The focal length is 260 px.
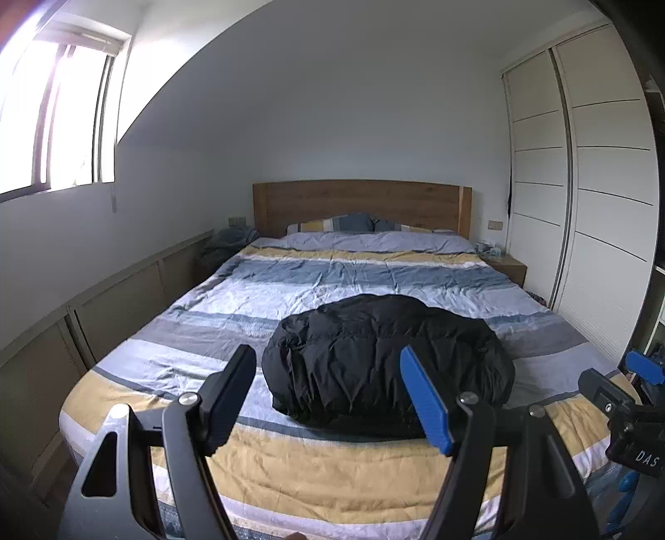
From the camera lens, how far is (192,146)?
63.04 inches

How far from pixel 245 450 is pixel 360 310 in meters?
0.392

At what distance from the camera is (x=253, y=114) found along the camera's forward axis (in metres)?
1.796

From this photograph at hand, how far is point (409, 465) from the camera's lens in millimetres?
353

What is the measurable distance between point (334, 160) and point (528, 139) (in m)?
1.748

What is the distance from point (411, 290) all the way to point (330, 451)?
0.824 metres

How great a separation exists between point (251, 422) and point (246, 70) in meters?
2.521

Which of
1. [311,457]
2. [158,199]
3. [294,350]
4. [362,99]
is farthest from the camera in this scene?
[362,99]

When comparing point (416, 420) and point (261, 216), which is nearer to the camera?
point (416, 420)

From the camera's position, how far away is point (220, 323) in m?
0.821

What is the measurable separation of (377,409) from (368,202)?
1.799 meters

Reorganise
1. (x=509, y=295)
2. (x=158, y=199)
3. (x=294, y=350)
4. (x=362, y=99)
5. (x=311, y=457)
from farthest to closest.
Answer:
(x=362, y=99) > (x=158, y=199) > (x=509, y=295) > (x=294, y=350) > (x=311, y=457)

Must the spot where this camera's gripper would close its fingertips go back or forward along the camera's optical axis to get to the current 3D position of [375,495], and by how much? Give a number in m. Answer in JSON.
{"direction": "forward", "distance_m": 0.171}

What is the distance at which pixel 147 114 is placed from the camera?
1.014 m

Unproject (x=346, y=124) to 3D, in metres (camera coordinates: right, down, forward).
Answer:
(0.131, -1.270, 1.821)

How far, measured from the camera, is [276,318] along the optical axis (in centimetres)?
86.7

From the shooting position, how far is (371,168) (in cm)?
192.9

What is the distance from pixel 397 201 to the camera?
1.963 meters

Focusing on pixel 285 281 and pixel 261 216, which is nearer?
pixel 285 281

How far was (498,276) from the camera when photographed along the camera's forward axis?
1.243 m

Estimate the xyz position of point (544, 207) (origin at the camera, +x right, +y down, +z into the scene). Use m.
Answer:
(1.702, -0.576, 1.440)

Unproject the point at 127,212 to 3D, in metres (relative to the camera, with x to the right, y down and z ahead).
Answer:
(-1.159, -0.384, 1.089)

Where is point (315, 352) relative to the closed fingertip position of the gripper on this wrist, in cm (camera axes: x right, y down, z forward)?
(-2.9, 10.8, 35.9)

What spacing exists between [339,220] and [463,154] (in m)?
1.259

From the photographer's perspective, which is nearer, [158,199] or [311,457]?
[311,457]

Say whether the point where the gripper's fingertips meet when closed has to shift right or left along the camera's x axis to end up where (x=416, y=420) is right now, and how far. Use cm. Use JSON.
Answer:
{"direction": "right", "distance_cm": 15.7}

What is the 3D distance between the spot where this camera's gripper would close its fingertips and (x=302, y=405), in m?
0.357
